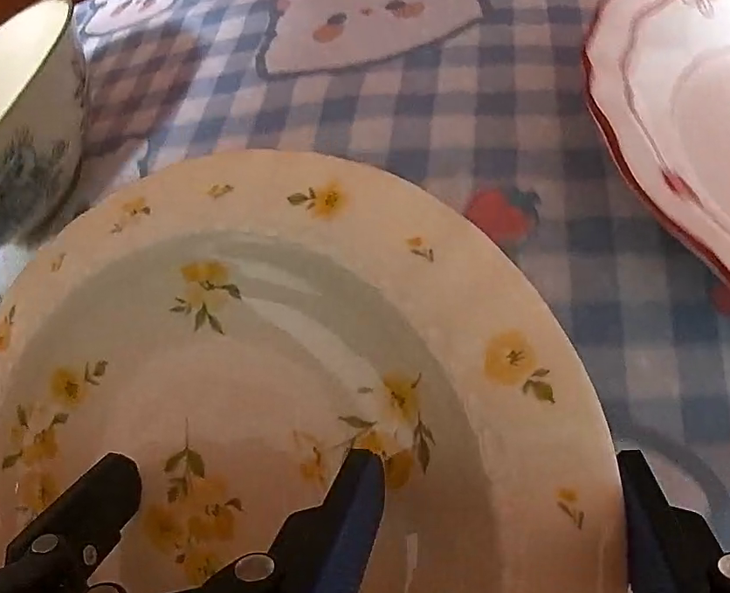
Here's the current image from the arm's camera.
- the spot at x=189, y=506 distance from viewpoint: 5 in
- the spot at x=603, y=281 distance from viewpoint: 6 in
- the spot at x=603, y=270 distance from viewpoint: 6 in
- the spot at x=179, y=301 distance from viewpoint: 6 in
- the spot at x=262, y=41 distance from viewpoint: 9 in
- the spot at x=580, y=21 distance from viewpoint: 8 in
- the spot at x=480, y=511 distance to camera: 4 in
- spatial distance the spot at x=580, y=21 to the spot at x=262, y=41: 6 in
